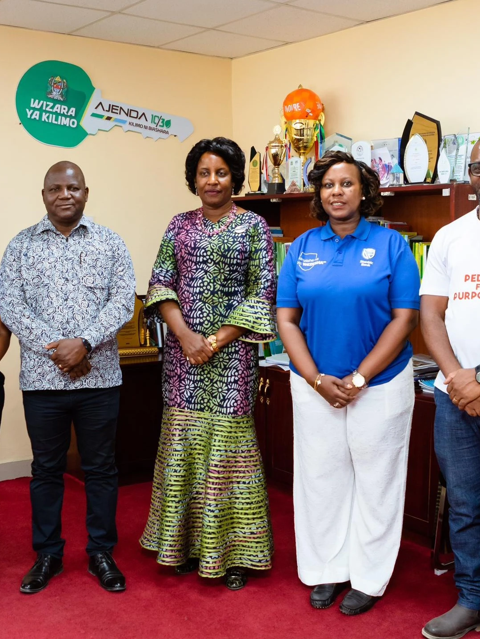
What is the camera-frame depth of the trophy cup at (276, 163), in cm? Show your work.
Edges: (275, 125), (275, 193)
Real size parallel to the image plane: about 37.7 cm
Apparent size = 193 - 125 = 68 px
Focal length: about 810 px
Depth = focal length * real size / apparent size = 810 * 37.7 / 68 = 449.1 cm
